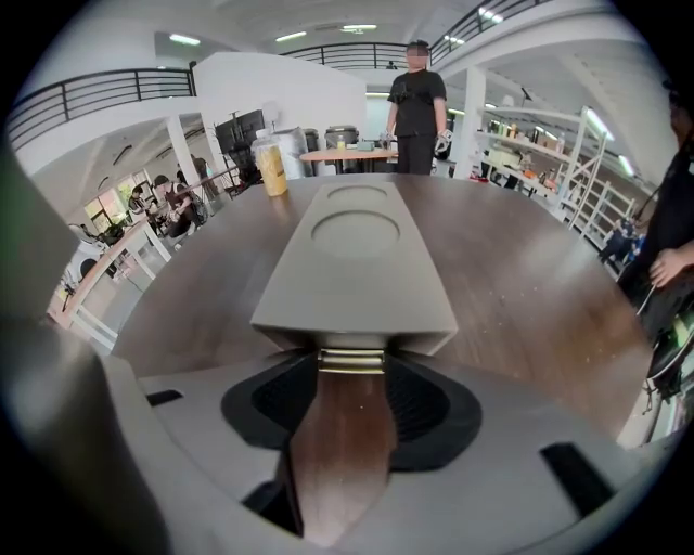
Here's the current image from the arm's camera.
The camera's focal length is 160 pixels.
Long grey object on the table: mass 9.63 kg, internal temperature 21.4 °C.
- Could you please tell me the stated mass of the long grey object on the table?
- 9.63 kg
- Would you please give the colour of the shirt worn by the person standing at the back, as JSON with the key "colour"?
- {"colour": "black"}
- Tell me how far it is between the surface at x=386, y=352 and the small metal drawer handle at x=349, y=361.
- roughly 0.9 inches
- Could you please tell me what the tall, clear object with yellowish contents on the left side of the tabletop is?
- It appears to be a clear plastic container with something yellowish inside.
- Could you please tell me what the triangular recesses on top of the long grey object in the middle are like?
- They're rounded, not triangular.
